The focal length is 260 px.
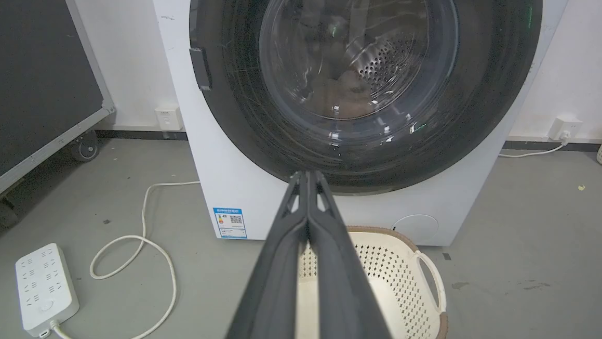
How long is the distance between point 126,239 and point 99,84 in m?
0.691

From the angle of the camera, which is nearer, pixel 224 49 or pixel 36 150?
pixel 224 49

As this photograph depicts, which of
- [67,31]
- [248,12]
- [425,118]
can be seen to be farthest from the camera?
[67,31]

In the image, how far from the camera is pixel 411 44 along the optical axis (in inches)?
15.97

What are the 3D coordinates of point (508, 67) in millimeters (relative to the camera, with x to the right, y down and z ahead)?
(296, -145, 338)

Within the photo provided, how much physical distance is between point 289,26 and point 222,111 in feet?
0.578

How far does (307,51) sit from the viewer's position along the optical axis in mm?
429

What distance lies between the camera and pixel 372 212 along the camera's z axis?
1.932ft

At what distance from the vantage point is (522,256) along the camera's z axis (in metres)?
0.646

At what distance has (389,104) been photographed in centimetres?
46.8

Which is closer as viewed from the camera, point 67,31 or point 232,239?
point 232,239

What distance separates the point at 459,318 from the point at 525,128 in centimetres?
92.0

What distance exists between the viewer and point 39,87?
76.8 centimetres

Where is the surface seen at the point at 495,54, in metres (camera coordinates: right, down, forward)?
(0.277, -0.164, 0.337)

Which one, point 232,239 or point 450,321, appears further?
point 232,239

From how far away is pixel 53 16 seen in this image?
0.786 m

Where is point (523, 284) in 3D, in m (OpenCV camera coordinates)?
(0.546, 0.284, 0.586)

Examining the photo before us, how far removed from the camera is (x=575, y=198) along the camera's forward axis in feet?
2.665

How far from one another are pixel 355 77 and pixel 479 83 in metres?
0.196

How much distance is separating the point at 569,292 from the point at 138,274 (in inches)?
41.62

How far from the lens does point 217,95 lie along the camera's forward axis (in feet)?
1.362

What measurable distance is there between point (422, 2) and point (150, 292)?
792 mm

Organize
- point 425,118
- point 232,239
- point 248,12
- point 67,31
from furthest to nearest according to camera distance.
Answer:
point 67,31 > point 232,239 > point 425,118 > point 248,12
